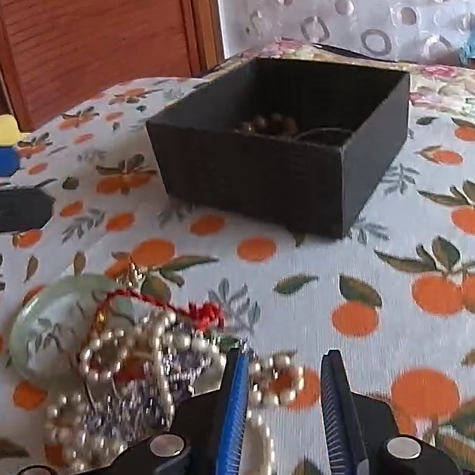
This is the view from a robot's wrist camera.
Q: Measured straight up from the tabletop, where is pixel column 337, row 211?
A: 2.1 cm
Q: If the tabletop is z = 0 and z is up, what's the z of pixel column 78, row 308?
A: 0.0 cm
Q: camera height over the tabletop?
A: 15.3 cm
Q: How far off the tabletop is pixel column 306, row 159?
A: 4.9 cm
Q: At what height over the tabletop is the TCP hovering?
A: 3.9 cm
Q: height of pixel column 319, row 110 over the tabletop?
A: 2.1 cm
